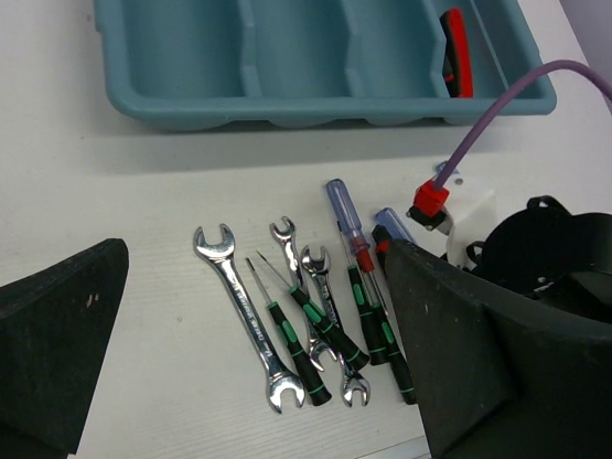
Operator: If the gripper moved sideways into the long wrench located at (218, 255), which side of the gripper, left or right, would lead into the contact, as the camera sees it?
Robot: left
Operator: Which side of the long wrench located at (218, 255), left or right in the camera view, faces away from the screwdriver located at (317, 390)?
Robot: left
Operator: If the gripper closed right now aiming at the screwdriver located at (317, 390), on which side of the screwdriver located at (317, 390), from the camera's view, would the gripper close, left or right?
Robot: left
